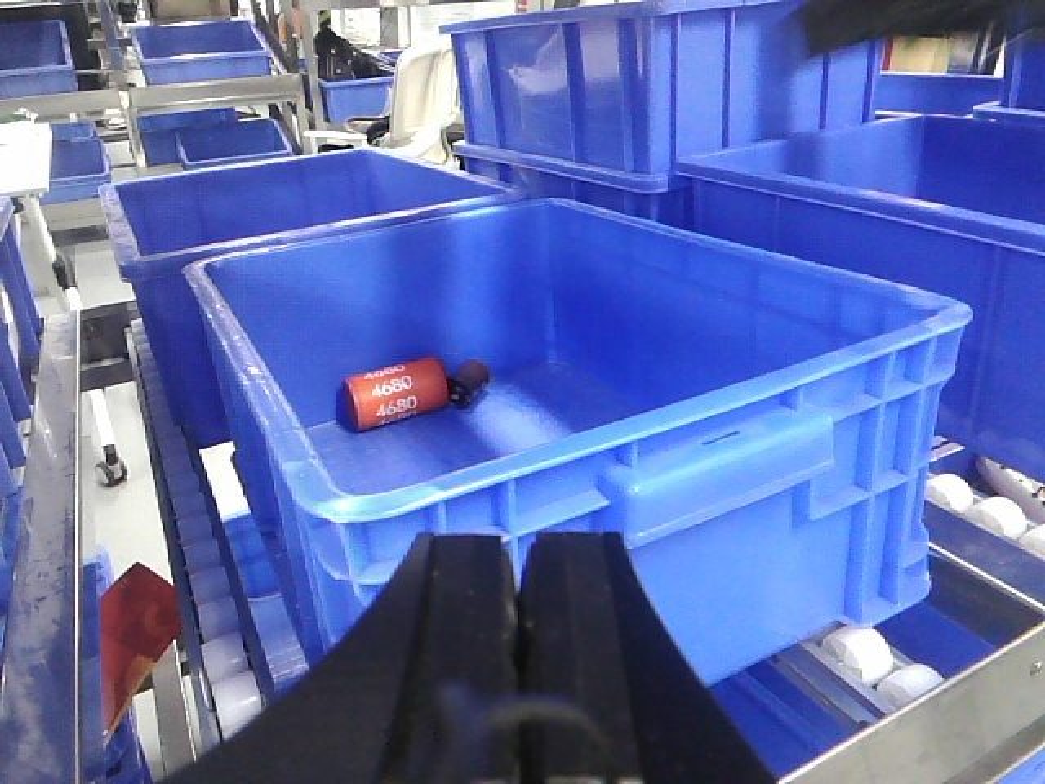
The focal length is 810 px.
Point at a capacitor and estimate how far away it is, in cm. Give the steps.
Location: (394, 394)
Endpoints: (338, 408), (487, 371)
Apparent span = sqrt((487 - 338)**2 + (408 - 371)**2) = 154 px
Real span ~ 12.8 cm
Distance from the camera = focal length * real span / apparent span = 810 * 12.8 / 154 = 67.3 cm
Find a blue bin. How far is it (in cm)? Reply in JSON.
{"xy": [768, 467], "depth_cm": 33.4}
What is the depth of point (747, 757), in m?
0.07
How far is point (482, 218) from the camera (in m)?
0.70
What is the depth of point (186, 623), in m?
0.51
